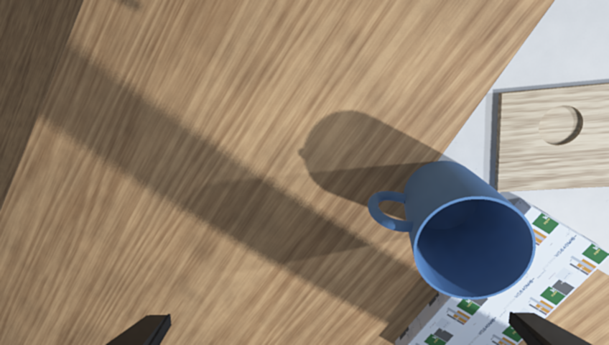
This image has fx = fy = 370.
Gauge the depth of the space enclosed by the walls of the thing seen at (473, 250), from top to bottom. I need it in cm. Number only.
11.4
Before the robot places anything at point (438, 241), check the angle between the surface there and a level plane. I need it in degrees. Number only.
87
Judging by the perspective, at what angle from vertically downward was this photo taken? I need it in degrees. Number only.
19
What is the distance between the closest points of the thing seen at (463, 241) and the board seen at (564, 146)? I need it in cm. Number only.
1.4
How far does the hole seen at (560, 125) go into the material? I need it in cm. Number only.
0.5
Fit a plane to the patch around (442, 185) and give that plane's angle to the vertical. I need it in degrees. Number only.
2
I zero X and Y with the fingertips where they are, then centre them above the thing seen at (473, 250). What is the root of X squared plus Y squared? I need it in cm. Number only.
11.7
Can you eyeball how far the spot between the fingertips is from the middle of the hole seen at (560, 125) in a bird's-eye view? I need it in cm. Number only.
19.8
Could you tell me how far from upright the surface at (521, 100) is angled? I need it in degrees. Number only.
90
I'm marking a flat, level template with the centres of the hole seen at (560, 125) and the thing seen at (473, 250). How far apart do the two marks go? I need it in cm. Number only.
12.8
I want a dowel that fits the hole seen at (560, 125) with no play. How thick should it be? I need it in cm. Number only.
3.9
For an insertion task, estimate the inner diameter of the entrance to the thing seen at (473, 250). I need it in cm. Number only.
8.6
